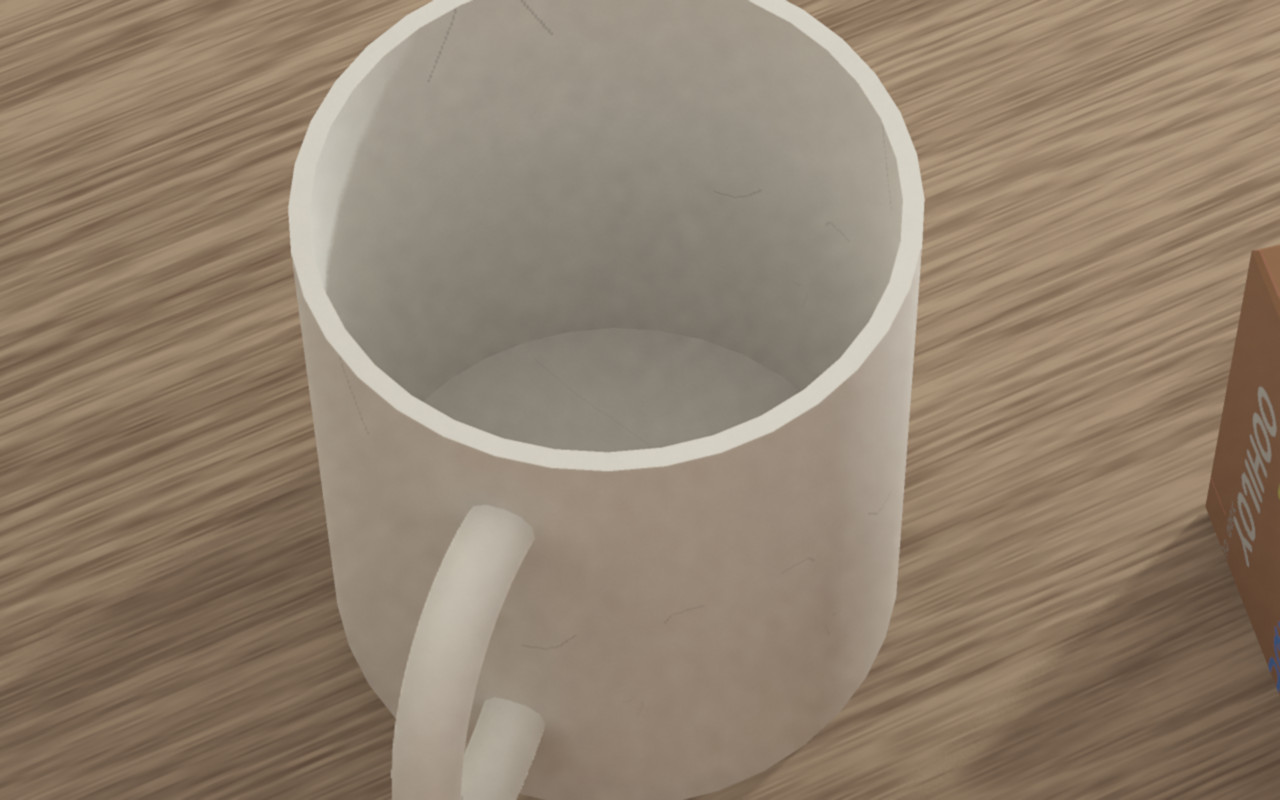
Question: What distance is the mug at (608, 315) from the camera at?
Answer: About 0.713 m from the camera.

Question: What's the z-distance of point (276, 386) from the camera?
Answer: It's about 0.716 m away.

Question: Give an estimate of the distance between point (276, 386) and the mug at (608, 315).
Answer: They're about 0.055 m apart.

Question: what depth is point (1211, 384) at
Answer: Its depth is about 0.714 m.

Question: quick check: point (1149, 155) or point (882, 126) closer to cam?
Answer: It looks like point (882, 126) is nearer.

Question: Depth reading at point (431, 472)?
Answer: Approximately 0.606 m.

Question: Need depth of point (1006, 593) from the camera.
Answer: The depth is 0.692 m.

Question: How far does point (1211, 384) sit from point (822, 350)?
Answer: Approximately 0.068 m.

